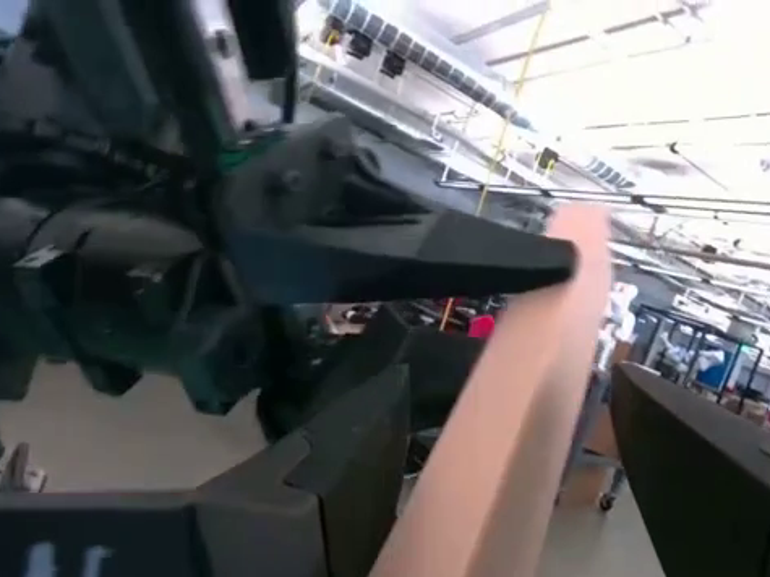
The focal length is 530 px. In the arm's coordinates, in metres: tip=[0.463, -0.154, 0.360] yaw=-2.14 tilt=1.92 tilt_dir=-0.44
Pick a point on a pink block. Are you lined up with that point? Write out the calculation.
Pink block: pixel (529, 389)
Where the gripper would land, going straight down: (509, 383)
Gap right in the picture ≈ 0.002 m
Gap up in the picture ≈ -0.013 m
Picture right, in the arm's axes = (cos(yaw), sin(yaw)) = (cos(-2.14), sin(-2.14)) = (-0.539, -0.842)
Picture up, in the arm's axes = (-sin(yaw), cos(yaw)) = (0.842, -0.539)
Move = gap right × picture right + gap up × picture up = 0.002 × (-0.539, -0.842) + (-0.013) × (0.842, -0.539) = (-0.012, 0.005) m
New position = tip + move = (0.463, -0.154) + (-0.012, 0.005) = (0.451, -0.149) m
Distance to move = √((-0.012)² + 0.005²) = 0.013 m
Lined up (within 0.02 m)? 0.013 < 0.02, so yes
